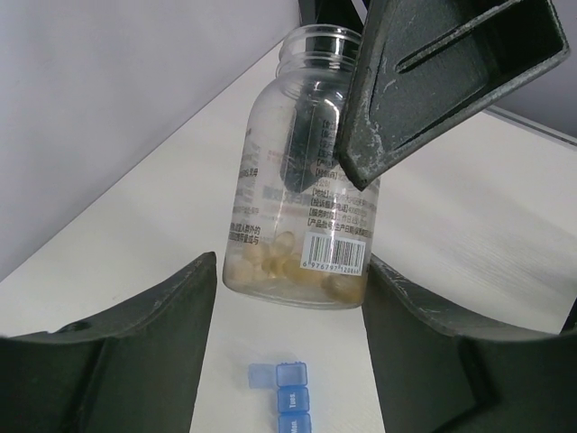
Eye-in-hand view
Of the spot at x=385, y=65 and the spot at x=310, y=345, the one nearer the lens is the spot at x=385, y=65.
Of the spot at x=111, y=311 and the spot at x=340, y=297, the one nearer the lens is the spot at x=111, y=311.
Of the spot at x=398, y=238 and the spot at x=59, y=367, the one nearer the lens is the spot at x=59, y=367.
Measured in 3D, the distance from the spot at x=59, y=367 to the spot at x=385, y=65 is 11.3 centimeters.
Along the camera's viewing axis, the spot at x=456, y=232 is 53.5 centimeters out.
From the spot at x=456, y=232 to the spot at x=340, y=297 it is 48.4 centimeters.
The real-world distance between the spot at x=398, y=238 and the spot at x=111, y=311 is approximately 49.5 centimeters.
